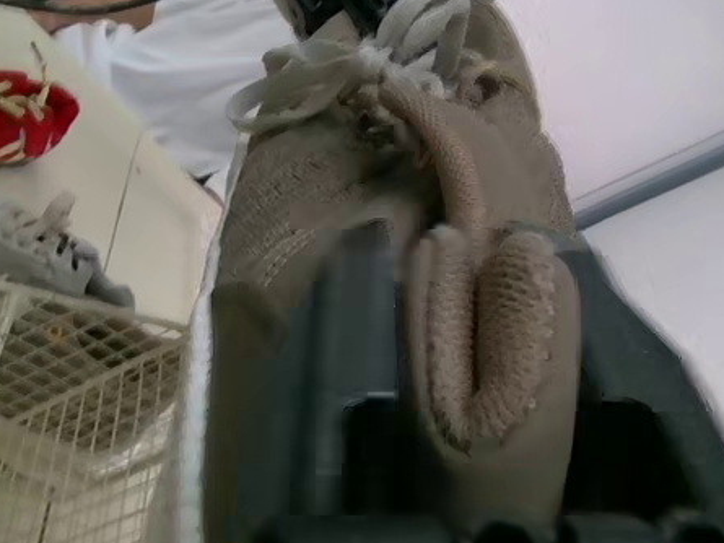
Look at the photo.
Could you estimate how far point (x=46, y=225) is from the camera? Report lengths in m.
0.42 m
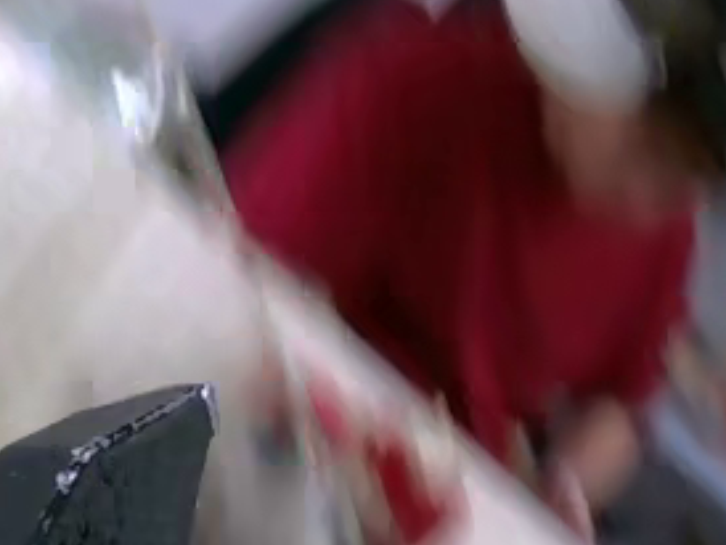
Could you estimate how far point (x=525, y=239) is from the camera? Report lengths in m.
0.87 m
